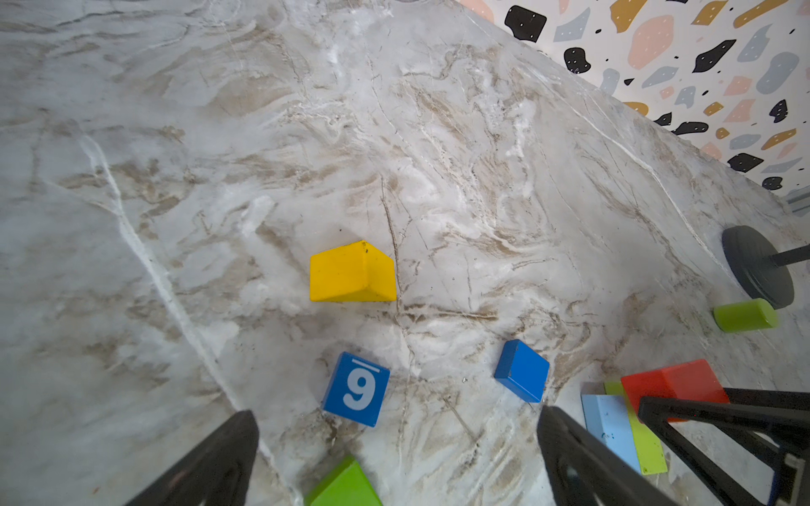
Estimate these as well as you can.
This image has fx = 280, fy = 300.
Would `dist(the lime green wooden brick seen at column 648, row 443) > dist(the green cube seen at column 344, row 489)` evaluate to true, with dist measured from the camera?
Yes
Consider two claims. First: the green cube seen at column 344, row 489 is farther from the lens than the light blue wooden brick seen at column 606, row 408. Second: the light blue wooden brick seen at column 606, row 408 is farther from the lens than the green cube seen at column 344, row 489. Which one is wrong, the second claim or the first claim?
The first claim
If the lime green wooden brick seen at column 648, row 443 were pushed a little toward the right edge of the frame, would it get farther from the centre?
Yes
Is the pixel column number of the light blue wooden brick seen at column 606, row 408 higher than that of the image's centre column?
Yes
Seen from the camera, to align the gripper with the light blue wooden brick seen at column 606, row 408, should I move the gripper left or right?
Right
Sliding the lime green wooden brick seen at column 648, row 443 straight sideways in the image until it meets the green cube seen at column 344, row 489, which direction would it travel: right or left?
Left
